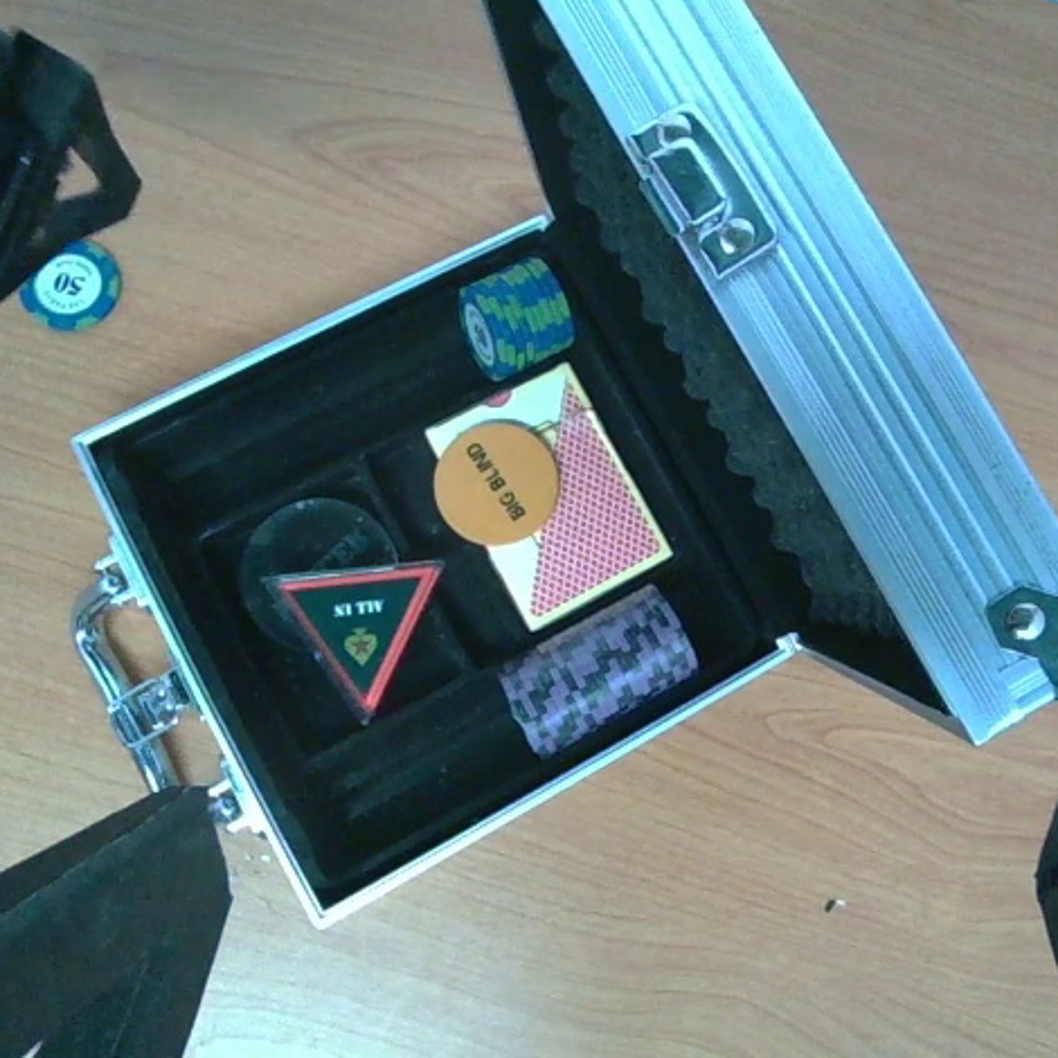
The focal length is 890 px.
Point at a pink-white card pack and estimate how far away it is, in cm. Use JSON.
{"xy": [590, 545], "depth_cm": 35.1}
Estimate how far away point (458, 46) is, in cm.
40.6
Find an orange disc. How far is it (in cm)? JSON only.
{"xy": [494, 487], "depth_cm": 34.7}
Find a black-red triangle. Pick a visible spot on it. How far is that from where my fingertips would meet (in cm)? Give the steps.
Where the fingertips would meet: pixel (634, 835), depth ~ 9.5 cm
Black-red triangle: pixel (361, 617), depth ~ 34.5 cm
Forward = object depth - fingertip depth = 34.5 - 9.5 = 25.0 cm
Right of the fingertips ~ -10.4 cm
Down from the fingertips ~ 0.3 cm
Total distance = sqrt(forward**2 + right**2 + down**2) = sqrt(25.0**2 + (-10.4)**2 + 0.3**2) = 27.1 cm
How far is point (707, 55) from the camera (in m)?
0.15
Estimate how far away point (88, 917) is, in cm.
7.2
